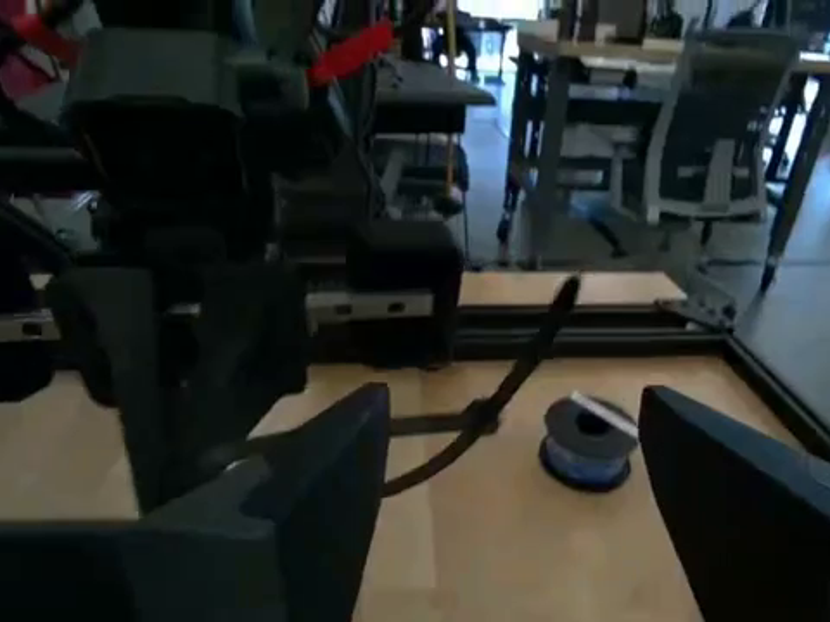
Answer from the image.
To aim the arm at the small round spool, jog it 3.0 inches to the right and 6.4 inches down.
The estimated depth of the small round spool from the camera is 15.2 inches.
